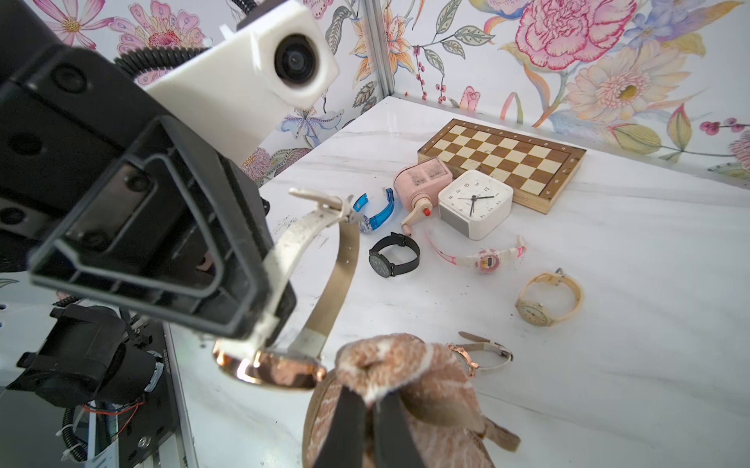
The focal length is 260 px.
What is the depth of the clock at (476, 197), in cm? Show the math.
Physical size: about 9.4 cm
Opposite edges: (456, 229), (491, 177)
Apparent size = sqrt((491 - 456)^2 + (229 - 177)^2) = 63 px
Depth = focal length * physical size / apparent size = 260 * 9.4 / 63 = 38.8 cm
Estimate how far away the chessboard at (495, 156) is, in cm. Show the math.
Physical size: about 24.3 cm
Opposite edges: (436, 134), (568, 183)
Apparent size = sqrt((568 - 436)^2 + (183 - 134)^2) = 141 px
Depth = focal length * physical size / apparent size = 260 * 24.3 / 141 = 44.8 cm
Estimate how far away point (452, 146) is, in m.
0.50
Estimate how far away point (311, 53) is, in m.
0.11
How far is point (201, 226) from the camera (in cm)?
7.3
